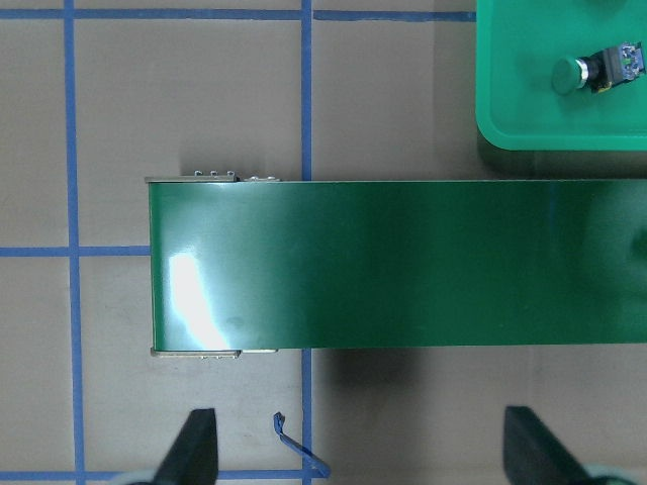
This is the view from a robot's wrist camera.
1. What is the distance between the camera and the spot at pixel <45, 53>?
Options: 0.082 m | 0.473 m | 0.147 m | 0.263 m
0.473 m
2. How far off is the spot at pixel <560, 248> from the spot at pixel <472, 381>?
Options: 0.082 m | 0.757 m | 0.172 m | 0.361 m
0.172 m
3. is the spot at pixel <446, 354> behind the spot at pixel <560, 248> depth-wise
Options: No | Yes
Yes
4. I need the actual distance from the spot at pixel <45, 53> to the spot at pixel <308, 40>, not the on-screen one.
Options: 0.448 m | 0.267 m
0.267 m
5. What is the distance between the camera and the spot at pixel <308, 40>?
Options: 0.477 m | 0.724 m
0.477 m
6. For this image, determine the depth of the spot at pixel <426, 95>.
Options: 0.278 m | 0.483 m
0.483 m
